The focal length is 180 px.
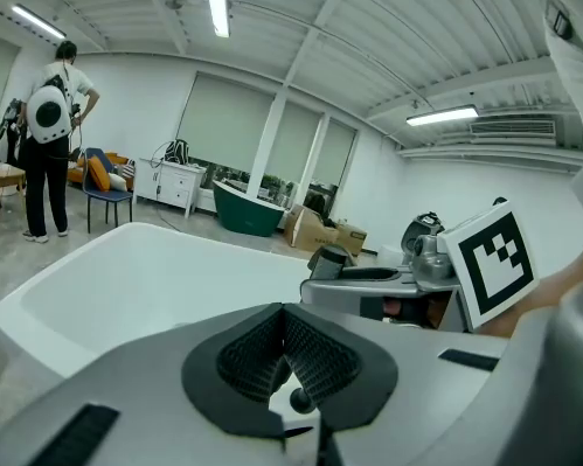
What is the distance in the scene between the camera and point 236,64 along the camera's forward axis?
2.064m

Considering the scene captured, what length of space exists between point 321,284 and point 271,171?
328.3cm

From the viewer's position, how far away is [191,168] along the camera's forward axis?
221.3 centimetres

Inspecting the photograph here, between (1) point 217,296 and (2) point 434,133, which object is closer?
(1) point 217,296

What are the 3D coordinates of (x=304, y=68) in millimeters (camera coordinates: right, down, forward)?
(246, -2591, 2116)

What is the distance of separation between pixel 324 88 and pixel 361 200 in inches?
92.37

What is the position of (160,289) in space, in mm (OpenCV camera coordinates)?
(-590, 268, 673)

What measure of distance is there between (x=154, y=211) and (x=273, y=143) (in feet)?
7.704

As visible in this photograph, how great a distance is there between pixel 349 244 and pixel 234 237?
2095 mm

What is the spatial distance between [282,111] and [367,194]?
2.434 m

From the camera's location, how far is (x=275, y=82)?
2501 mm

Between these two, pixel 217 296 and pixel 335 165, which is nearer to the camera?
pixel 217 296

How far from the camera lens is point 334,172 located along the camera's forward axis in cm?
348.9

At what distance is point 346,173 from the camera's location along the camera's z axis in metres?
3.452

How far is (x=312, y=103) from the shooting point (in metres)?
2.794

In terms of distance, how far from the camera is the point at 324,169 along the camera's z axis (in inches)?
134.55

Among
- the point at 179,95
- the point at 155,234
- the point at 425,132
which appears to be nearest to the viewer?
the point at 155,234

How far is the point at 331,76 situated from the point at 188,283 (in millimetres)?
3259

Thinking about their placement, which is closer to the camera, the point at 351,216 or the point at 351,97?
the point at 351,97

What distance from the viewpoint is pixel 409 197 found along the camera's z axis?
3.545 metres

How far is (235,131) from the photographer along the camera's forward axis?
2.752m

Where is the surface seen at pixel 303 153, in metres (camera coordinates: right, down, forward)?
(0.240, -1.539, 3.210)

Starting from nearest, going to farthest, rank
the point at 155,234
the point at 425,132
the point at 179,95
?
the point at 155,234, the point at 179,95, the point at 425,132
